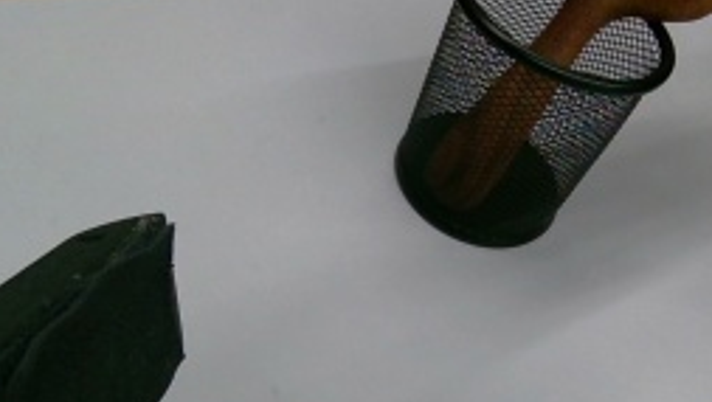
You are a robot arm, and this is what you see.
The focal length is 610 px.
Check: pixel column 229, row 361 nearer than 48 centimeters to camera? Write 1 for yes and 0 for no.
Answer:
1
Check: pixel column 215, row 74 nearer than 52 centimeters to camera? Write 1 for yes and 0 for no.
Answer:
1
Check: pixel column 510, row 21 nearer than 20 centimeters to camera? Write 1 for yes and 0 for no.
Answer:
0
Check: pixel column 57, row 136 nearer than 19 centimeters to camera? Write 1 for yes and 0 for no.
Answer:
0
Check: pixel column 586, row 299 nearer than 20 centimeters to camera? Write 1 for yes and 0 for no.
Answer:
0
